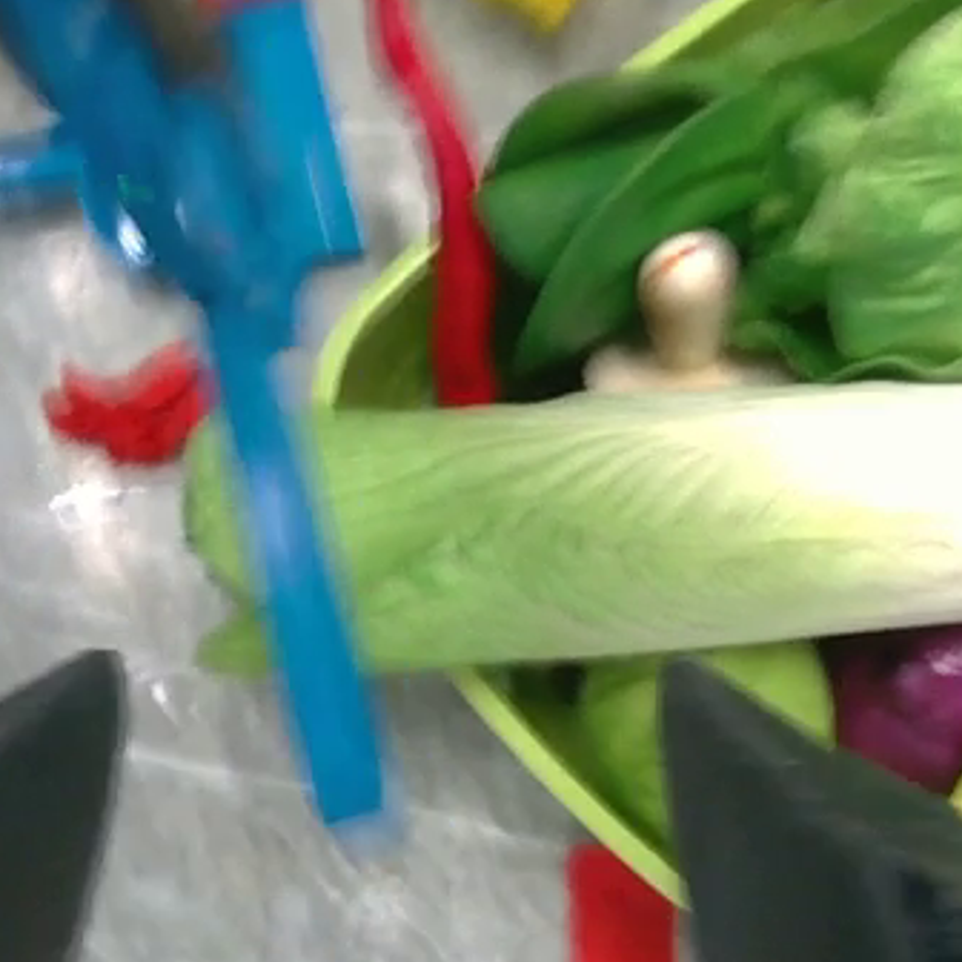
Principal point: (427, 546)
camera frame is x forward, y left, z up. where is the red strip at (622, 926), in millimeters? (444, -78, -150)
